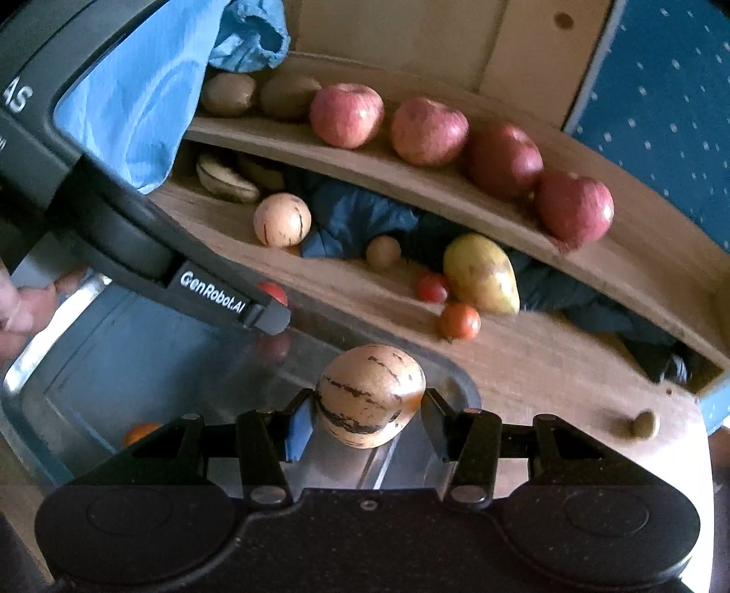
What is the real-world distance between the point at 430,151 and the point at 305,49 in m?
0.197

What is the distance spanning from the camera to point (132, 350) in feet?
0.630

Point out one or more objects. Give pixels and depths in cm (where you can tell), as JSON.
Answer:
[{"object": "orange fruit", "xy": [142, 431]}, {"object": "small brown knob", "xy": [643, 424], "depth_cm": 20.1}, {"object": "tan striped melon", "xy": [371, 393], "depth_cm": 12.3}, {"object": "tray", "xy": [137, 356], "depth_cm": 19.1}]

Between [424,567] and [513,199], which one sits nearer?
[424,567]

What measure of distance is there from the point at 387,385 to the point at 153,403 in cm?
14.8

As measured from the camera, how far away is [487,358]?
9.44 inches

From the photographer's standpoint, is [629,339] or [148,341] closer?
[148,341]

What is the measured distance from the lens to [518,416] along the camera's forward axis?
21.2cm

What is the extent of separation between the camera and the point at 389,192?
25.1 cm

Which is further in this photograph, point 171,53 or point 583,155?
point 583,155

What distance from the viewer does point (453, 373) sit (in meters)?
0.209

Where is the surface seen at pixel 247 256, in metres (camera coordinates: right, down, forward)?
(-0.095, -0.047, 0.264)

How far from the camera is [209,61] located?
0.242 meters

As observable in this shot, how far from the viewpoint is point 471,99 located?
0.261 meters

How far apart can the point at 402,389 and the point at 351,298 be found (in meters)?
0.137

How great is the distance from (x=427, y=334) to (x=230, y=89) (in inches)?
11.56

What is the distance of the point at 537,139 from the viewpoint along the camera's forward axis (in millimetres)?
259

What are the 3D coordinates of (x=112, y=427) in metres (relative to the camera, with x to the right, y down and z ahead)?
(-0.152, 0.067, 0.158)
